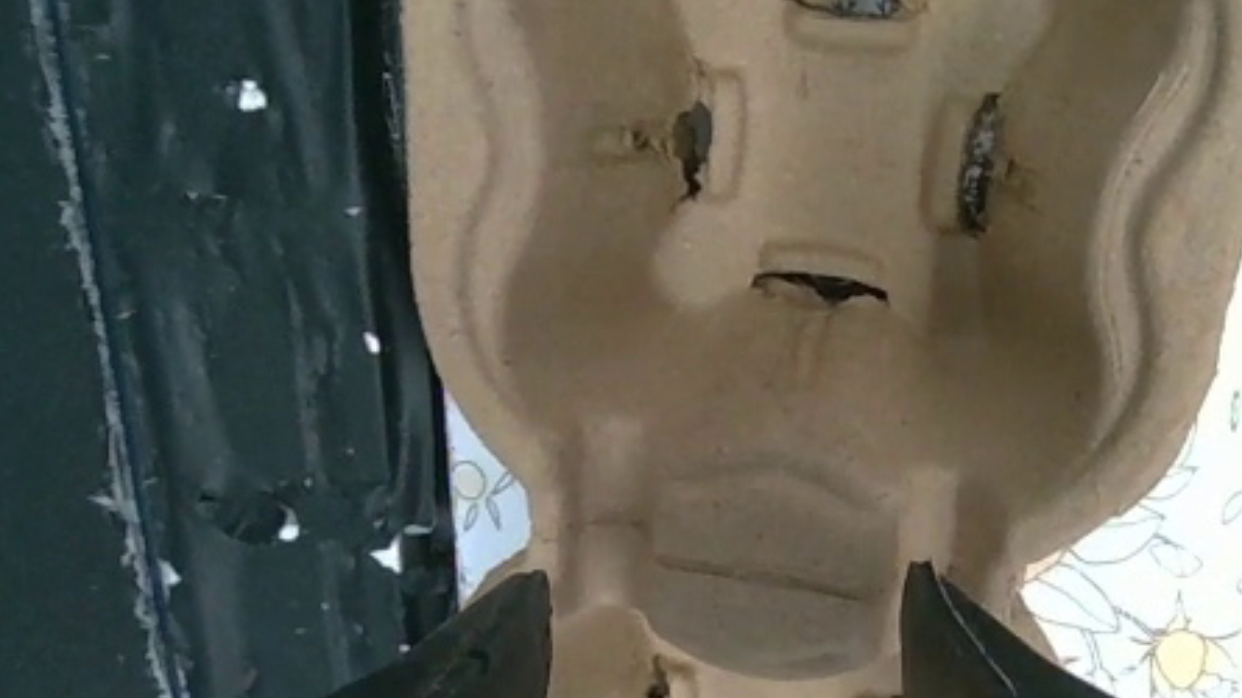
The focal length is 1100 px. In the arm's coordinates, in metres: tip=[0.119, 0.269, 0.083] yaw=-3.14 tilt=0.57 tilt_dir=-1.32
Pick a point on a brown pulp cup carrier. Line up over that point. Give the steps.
Brown pulp cup carrier: at (849, 96)
Spot straight below the gripper: (734, 572)
Gap right in the image ≈ 0.012 m
Gap up in the image ≈ 0.064 m
Image right, in the arm's axes = (cos(yaw), sin(yaw)) = (cos(-3.14), sin(-3.14)) = (-1.000, -0.002)
Image up, in the arm's axes = (-sin(yaw), cos(yaw)) = (0.002, -1.000)
Move = gap right · image right + gap up · image up = 0.012 · (-1.000, -0.002) + 0.064 · (0.002, -1.000) = (-0.012, -0.064) m
New position = tip + move = (0.119, 0.269) + (-0.012, -0.064) = (0.107, 0.205) m
Distance to move = √((-0.012)² + (-0.064)²) = 0.065 m
Already lined up (within 0.02 m)? 0.065 ≥ 0.02, so no
